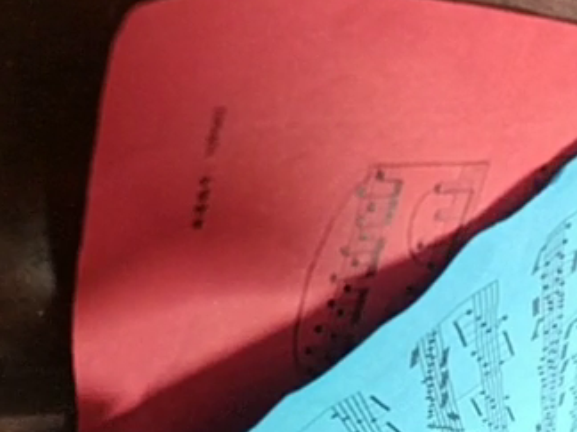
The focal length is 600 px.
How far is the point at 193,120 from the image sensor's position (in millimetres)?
76

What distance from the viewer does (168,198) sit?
82 millimetres

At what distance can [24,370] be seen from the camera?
3.53 inches

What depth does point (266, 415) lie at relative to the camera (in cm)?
12.1

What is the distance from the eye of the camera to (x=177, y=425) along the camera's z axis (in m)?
0.111

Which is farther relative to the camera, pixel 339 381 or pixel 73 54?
pixel 339 381

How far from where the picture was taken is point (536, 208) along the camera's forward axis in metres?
0.124

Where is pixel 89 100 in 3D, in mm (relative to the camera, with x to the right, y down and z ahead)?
(-24, -14, 70)

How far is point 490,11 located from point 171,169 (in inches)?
2.21

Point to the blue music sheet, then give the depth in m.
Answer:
[563, 320], 0.167 m

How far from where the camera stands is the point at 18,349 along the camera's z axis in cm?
8.7

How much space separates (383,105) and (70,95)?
1.84 inches

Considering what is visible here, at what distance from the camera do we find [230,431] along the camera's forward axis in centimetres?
12.0

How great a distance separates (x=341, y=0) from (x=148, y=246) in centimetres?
4.4

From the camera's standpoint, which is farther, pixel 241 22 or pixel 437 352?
pixel 437 352

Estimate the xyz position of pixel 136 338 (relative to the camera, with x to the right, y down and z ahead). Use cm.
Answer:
(-2.4, 2.0, 9.3)

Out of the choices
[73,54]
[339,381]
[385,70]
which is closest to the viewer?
[73,54]

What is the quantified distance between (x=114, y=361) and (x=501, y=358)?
0.111 metres

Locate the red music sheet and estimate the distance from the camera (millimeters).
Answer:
[244, 160], 84 millimeters
